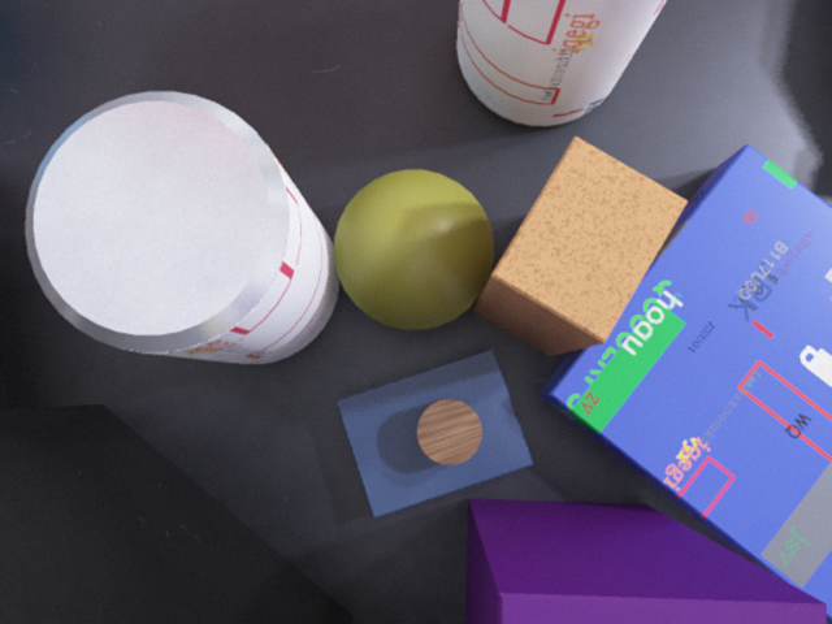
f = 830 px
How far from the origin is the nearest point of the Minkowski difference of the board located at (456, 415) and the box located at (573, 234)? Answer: 9 millimetres
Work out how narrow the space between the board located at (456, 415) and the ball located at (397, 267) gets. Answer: 15 millimetres
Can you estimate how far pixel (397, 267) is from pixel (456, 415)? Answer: 58 millimetres
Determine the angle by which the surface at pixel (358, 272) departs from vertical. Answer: 41 deg
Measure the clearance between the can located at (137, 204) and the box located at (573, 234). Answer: 52 millimetres
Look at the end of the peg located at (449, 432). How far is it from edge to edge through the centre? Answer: 22 millimetres
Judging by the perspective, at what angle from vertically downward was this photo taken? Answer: 5 deg
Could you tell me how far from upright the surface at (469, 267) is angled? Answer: 41 deg
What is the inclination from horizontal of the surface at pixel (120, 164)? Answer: 0 deg
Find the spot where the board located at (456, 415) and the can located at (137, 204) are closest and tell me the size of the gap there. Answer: 24 millimetres
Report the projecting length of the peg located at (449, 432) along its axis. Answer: 16 millimetres
